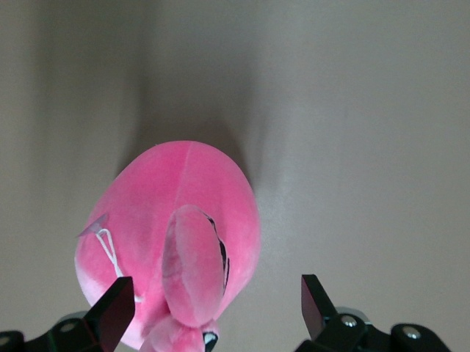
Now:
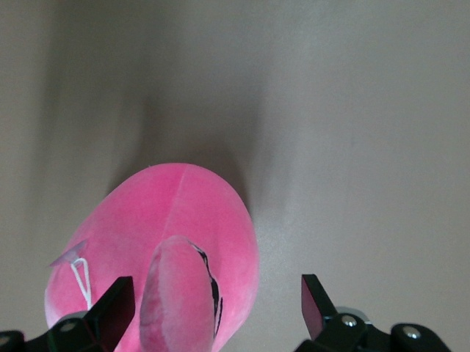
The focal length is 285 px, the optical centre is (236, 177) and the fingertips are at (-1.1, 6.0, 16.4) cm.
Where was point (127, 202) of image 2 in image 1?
[139, 178]
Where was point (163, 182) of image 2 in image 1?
[170, 158]
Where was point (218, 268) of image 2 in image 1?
[224, 233]
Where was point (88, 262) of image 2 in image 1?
[111, 232]
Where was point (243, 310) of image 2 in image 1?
[248, 269]
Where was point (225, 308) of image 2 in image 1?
[231, 267]
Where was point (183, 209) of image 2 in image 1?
[190, 182]
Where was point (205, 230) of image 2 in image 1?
[211, 200]
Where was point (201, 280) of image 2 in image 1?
[211, 240]
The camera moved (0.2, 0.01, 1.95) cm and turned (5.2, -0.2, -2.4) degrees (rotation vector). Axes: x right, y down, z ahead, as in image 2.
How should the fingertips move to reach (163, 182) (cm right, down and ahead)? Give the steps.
Match in image 1: (170, 158)
Lens distortion: small
With the camera's turn undone = (170, 158) rotated by (-5.2, 0.2, 2.4) degrees = (172, 181)
Parallax in x = 172 − 163 = 9 px, too small to triangulate
Depth by eye ≈ 20.0 cm
Right of the camera = (x − centre x) × depth ÷ focal length = (163 − 236) × 20.0 ÷ 285 = -5.1 cm
Down from the camera = (y − centre y) × depth ÷ focal length = (182 − 177) × 20.0 ÷ 285 = 0.4 cm
From the fingertips = (right, down, depth) − fingertips = (-5.1, 0.4, 20.0) − (-1.1, 6.0, 16.4) = (-4.0, -5.6, 3.6) cm
Between the fingers? no
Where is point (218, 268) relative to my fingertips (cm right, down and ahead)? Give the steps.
Match in image 1: (224, 233)
Lens distortion: small
With the camera's turn undone = (224, 233) rotated by (-5.2, 0.2, 2.4) degrees = (222, 260)
Parallax in y = 260 − 268 = -8 px, too small to triangulate
Depth by eye ≈ 17.2 cm
Right of the camera = (x − centre x) × depth ÷ focal length = (218 − 236) × 17.2 ÷ 285 = -1.1 cm
Down from the camera = (y − centre y) × depth ÷ focal length = (268 − 177) × 17.2 ÷ 285 = 5.5 cm
From the fingertips = (right, down, depth) − fingertips = (-1.1, 5.5, 17.2) − (-1.1, 6.0, 16.4) = (0.0, -0.5, 0.8) cm
Between the fingers? maybe
